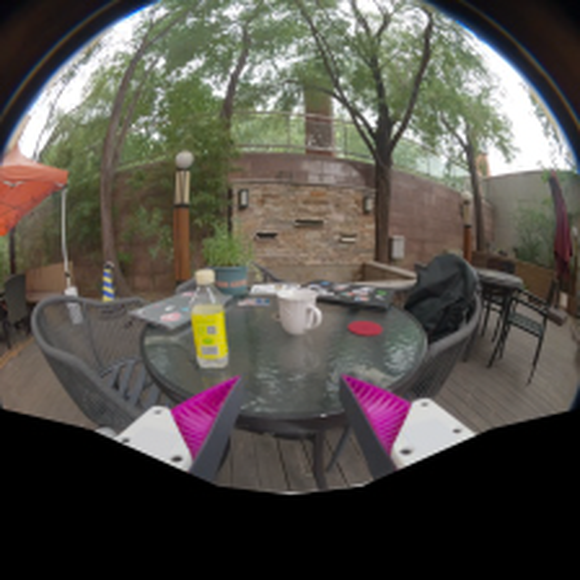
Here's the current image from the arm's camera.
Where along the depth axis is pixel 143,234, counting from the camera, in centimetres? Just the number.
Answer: 324
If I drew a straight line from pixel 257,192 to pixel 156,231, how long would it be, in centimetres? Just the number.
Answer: 187
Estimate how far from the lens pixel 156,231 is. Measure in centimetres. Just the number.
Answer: 327
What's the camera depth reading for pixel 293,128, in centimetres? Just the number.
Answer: 323
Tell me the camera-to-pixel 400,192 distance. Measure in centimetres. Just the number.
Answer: 368
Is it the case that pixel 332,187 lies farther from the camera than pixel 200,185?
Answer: Yes.
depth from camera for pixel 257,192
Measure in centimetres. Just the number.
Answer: 359
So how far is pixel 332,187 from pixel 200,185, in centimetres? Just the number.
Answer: 228
